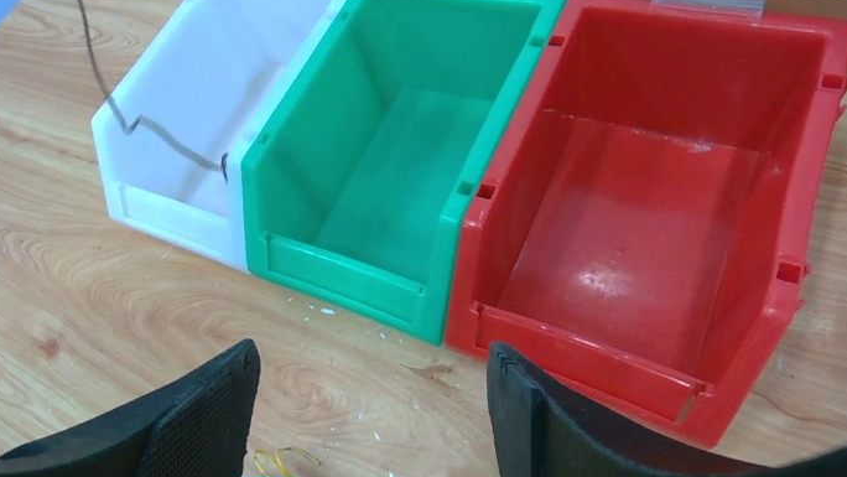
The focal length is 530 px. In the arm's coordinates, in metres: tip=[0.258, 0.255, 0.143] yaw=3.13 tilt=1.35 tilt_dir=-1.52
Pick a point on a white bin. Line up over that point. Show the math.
White bin: pixel (208, 79)
Spot straight below the gripper: (450, 446)
Error right in the image ≈ -0.152 m
Error up in the image ≈ 0.247 m
Image right, in the arm's axes = (cos(yaw), sin(yaw)) = (cos(3.13), sin(3.13)) = (-1.000, 0.012)
Image up, in the arm's axes = (-sin(yaw), cos(yaw)) = (-0.012, -1.000)
Move = error right × image right + error up × image up = -0.152 × (-1.000, 0.012) + 0.247 × (-0.012, -1.000) = (0.149, -0.249) m
Target = tip + move = (0.258, 0.255) + (0.149, -0.249) = (0.407, 0.006) m
Length of the move = √(0.149² + (-0.249)²) = 0.290 m
Lined up before moving (within 0.02 m)? 0.290 ≥ 0.02, so no
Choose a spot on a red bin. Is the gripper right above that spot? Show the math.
Red bin: pixel (630, 270)
Spot straight below the gripper: (450, 446)
Error right in the image ≈ 0.099 m
Error up in the image ≈ 0.084 m
Image right, in the arm's axes = (cos(yaw), sin(yaw)) = (cos(3.13), sin(3.13)) = (-1.000, 0.012)
Image up, in the arm's axes = (-sin(yaw), cos(yaw)) = (-0.012, -1.000)
Move = error right × image right + error up × image up = 0.099 × (-1.000, 0.012) + 0.084 × (-0.012, -1.000) = (-0.100, -0.083) m
Target = tip + move = (0.258, 0.255) + (-0.100, -0.083) = (0.158, 0.172) m
Length of the move = √((-0.100)² + (-0.083)²) = 0.130 m
Lined up (within 0.02 m)? 0.130 ≥ 0.02, so no
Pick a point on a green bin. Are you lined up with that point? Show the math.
Green bin: pixel (365, 162)
Spot straight below the gripper: (450, 446)
Error right in the image ≈ -0.046 m
Error up in the image ≈ 0.180 m
Image right, in the arm's axes = (cos(yaw), sin(yaw)) = (cos(3.13), sin(3.13)) = (-1.000, 0.012)
Image up, in the arm's axes = (-sin(yaw), cos(yaw)) = (-0.012, -1.000)
Move = error right × image right + error up × image up = -0.046 × (-1.000, 0.012) + 0.180 × (-0.012, -1.000) = (0.044, -0.181) m
Target = tip + move = (0.258, 0.255) + (0.044, -0.181) = (0.302, 0.074) m
Length of the move = √(0.044² + (-0.181)²) = 0.186 m
Lined up (within 0.02 m)? 0.186 ≥ 0.02, so no
